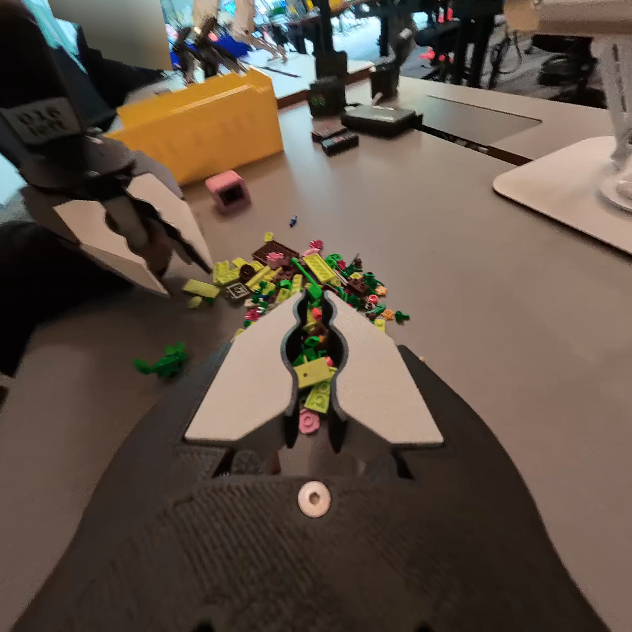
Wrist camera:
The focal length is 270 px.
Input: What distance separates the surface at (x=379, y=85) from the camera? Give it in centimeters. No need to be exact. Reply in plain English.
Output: In camera coordinates, the surface at (x=379, y=85) has a depth of 55 centimeters.
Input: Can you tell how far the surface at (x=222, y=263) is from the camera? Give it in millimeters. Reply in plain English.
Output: The distance from the camera to the surface at (x=222, y=263) is 292 millimeters.
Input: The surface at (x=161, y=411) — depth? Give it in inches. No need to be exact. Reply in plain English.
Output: Seen from the camera, the surface at (x=161, y=411) lies at a depth of 3 inches.
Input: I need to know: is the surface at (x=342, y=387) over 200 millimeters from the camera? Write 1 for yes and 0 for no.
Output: 0
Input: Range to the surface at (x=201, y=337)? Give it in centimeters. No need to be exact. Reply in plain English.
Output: Looking through the camera, the surface at (x=201, y=337) is about 24 centimeters away.
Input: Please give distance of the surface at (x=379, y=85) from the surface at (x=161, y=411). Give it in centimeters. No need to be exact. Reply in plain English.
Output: The actual distance between the surface at (x=379, y=85) and the surface at (x=161, y=411) is close to 72 centimeters.
